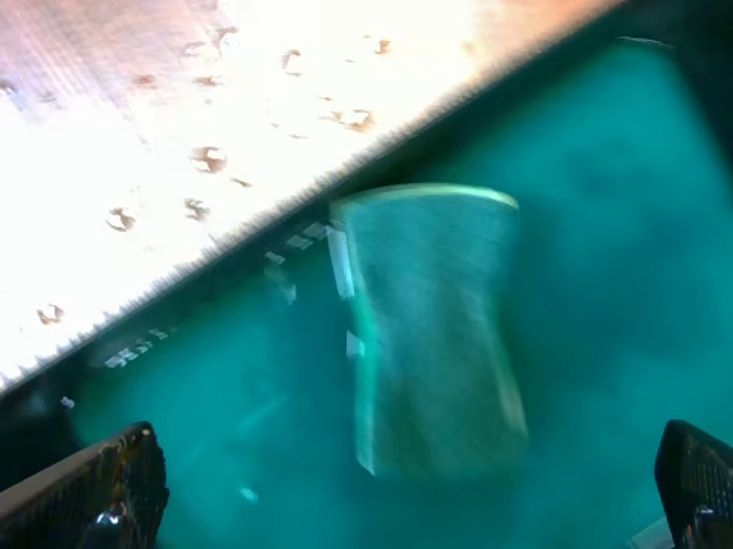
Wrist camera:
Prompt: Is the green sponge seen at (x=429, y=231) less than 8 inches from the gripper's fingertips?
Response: yes

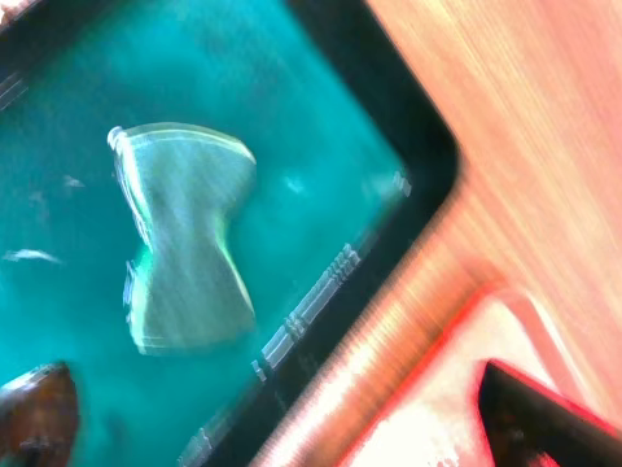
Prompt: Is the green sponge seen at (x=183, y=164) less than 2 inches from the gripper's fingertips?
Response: no

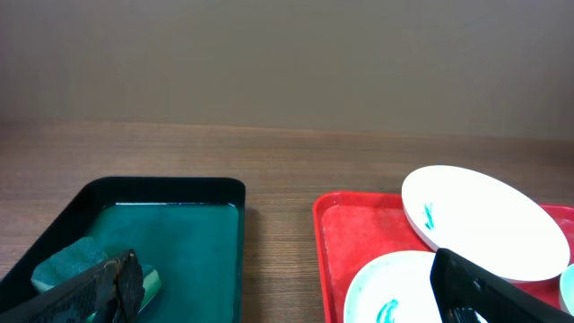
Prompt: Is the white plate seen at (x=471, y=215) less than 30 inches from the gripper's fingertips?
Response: yes

